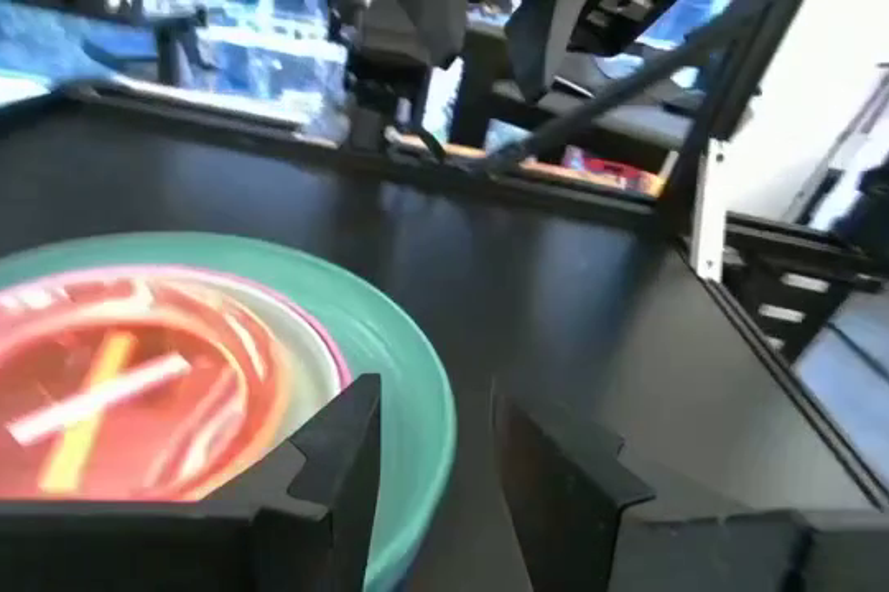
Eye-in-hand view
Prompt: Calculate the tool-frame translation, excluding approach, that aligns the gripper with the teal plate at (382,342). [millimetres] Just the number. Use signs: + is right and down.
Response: (-12, 66)

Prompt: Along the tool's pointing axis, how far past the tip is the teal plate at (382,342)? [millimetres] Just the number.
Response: 172

